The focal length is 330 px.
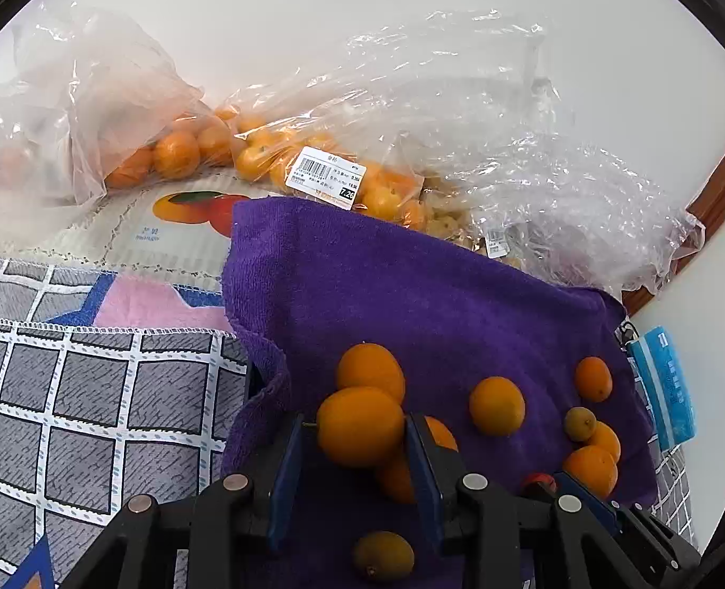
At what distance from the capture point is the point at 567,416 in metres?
0.195

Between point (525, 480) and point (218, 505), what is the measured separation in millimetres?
173

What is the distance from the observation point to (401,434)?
0.109 meters

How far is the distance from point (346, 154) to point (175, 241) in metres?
0.144

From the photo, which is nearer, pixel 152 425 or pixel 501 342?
pixel 152 425

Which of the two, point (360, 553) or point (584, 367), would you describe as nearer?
point (360, 553)

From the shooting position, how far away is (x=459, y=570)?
10.4 cm

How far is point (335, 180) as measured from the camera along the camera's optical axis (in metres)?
0.236

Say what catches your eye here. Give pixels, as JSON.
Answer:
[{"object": "grey checked cloth", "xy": [68, 394]}]

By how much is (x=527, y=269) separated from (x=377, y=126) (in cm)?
18.6

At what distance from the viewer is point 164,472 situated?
96 millimetres

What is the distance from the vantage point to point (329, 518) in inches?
4.28

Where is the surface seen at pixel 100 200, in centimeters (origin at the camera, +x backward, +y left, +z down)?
(-17.5, 18.9, -7.7)

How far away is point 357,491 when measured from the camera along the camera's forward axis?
0.122m

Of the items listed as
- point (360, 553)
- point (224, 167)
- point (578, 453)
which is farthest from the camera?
point (224, 167)

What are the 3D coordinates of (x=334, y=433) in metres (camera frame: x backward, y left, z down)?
(-0.105, 0.010, 0.048)

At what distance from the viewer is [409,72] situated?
211 millimetres

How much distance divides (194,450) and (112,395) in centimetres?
4.8
